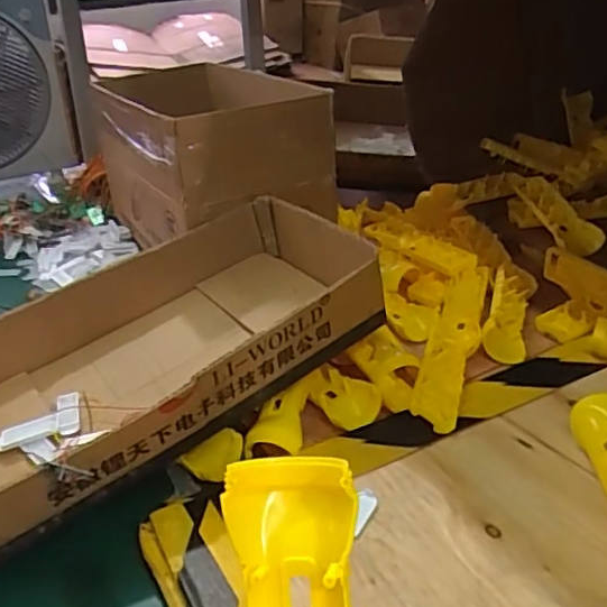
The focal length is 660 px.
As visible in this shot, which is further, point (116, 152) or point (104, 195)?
point (104, 195)

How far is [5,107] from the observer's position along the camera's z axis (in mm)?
1192

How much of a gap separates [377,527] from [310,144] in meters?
0.439

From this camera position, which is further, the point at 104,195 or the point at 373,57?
the point at 373,57

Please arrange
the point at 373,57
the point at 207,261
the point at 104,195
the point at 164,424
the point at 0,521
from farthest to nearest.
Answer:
1. the point at 373,57
2. the point at 104,195
3. the point at 207,261
4. the point at 164,424
5. the point at 0,521

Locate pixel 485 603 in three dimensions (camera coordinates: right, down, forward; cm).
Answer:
(11.5, 19.1, 45.9)

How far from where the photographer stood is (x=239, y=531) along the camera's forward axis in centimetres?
26.6

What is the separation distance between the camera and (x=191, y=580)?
47.1 centimetres

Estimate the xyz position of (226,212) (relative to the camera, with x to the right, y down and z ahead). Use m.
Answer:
(-0.089, -0.105, 0.743)

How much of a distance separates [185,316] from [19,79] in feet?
2.568

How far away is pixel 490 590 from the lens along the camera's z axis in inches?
18.39

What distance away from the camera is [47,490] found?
1.549 ft

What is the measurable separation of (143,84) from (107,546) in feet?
2.519

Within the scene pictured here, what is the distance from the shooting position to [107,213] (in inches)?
44.08

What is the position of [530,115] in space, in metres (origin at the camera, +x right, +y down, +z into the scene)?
(0.395, -0.332, 1.170)

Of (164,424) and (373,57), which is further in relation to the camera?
(373,57)

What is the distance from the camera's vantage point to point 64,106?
125.3 cm

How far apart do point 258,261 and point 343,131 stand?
0.615m

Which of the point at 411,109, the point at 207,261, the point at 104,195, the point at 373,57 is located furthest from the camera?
the point at 373,57

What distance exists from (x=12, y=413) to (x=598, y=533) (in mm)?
499

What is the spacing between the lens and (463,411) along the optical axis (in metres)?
0.630

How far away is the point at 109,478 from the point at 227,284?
11.36 inches

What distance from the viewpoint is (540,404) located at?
2.114ft
